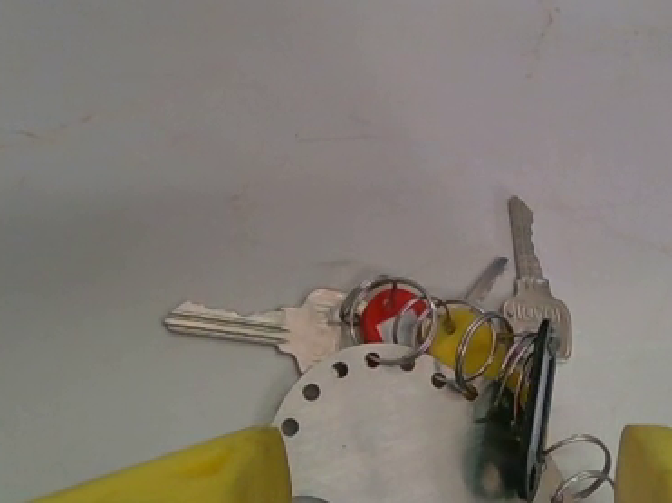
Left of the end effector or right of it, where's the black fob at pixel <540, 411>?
right
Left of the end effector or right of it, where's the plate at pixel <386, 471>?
left
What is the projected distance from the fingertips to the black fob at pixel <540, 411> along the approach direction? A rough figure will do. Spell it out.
three inches
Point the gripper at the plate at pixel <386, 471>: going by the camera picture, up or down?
down
